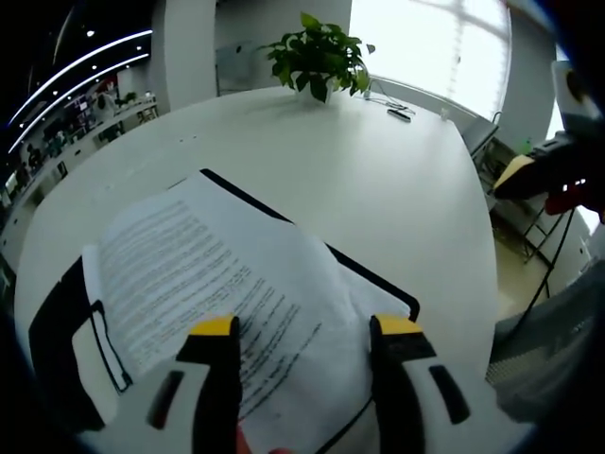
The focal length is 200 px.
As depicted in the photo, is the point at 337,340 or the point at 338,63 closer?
the point at 337,340

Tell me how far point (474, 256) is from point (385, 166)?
0.652 ft

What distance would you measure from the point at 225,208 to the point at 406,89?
2221 millimetres

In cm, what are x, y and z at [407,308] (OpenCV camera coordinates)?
(7.9, 6.3, 12.9)

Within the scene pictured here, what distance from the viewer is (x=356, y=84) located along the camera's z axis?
0.588m

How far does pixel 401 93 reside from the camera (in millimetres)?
1551

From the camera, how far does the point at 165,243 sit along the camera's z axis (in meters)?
0.157

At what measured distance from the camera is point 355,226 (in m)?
0.200

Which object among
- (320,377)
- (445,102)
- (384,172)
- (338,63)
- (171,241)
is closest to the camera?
(320,377)

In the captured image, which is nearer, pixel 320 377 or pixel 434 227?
pixel 320 377

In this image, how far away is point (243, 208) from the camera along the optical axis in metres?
0.198

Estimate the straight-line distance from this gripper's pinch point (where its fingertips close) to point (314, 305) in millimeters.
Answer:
14

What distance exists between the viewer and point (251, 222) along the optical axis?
0.183 meters

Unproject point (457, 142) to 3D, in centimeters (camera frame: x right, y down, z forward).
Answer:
(60.4, -33.6, 56.4)

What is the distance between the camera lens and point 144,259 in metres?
0.141

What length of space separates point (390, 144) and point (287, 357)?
0.436 meters

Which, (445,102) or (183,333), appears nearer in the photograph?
(183,333)

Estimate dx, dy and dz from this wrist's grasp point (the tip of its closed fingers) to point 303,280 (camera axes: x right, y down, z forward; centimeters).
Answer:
(-0.4, -2.0, 2.5)

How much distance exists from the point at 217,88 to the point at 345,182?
11.658 ft

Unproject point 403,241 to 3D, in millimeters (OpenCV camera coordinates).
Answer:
(102, 15, 189)

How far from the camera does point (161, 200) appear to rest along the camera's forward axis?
0.203 meters

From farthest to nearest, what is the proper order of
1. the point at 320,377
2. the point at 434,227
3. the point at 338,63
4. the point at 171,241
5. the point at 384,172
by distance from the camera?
1. the point at 338,63
2. the point at 384,172
3. the point at 434,227
4. the point at 171,241
5. the point at 320,377

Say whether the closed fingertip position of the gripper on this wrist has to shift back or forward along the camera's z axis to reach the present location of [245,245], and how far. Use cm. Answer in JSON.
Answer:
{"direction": "forward", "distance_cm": 4.7}

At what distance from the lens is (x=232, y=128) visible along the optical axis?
405mm

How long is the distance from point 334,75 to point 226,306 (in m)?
0.674

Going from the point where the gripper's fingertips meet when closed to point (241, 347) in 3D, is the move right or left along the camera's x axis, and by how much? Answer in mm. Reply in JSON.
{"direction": "left", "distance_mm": 43}

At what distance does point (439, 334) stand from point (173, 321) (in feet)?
0.680
